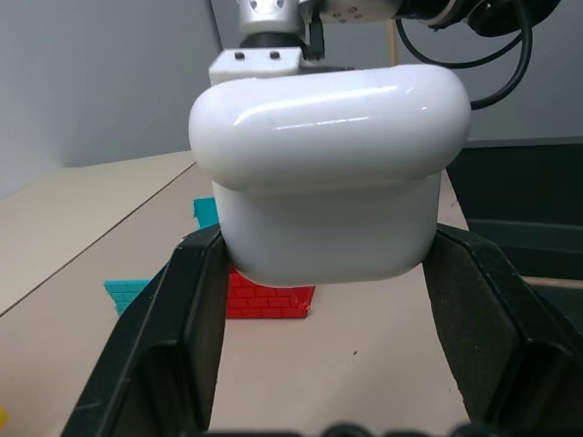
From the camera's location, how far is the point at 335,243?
0.084 m

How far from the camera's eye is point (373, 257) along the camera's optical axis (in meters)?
0.086

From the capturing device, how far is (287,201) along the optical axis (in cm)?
7.9

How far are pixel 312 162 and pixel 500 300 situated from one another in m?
0.039

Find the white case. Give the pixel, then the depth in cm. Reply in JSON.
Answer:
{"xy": [327, 166], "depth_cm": 6.8}

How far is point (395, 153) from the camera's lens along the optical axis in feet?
0.217

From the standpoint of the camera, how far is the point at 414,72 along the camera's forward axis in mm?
68

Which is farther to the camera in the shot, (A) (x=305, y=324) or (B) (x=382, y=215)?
(A) (x=305, y=324)

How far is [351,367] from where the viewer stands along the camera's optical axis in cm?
19.3

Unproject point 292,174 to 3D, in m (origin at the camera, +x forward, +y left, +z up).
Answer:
(0.069, 0.000, 0.008)

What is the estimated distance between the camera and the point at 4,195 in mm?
726

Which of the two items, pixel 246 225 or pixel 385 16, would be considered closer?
pixel 246 225

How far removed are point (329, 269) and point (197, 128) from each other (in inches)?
1.68

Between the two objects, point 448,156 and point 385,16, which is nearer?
point 448,156

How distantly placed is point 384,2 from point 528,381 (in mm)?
313

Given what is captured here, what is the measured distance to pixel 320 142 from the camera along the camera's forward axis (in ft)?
0.216

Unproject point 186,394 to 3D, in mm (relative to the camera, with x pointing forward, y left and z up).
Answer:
(64, 18, -30)

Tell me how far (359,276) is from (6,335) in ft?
1.067
